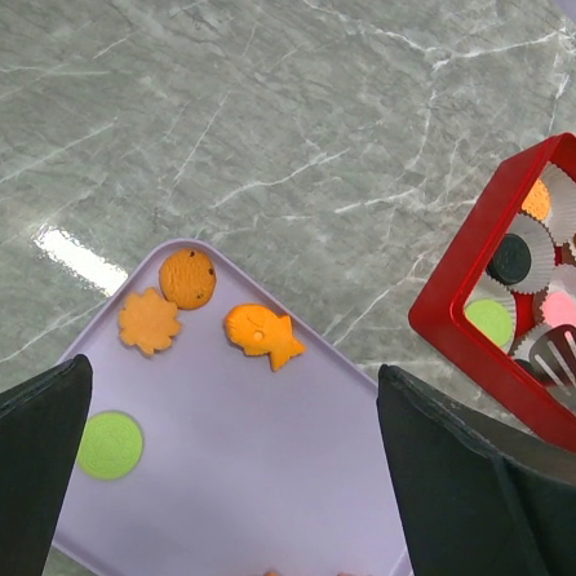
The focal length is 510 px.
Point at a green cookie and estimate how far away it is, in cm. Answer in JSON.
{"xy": [109, 455], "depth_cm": 33.7}
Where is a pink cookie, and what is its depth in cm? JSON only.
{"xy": [559, 310], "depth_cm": 45.5}
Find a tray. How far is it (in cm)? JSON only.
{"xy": [261, 474], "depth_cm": 37.1}
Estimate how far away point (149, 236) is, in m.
0.368
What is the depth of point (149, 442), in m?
0.350
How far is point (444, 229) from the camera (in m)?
0.443
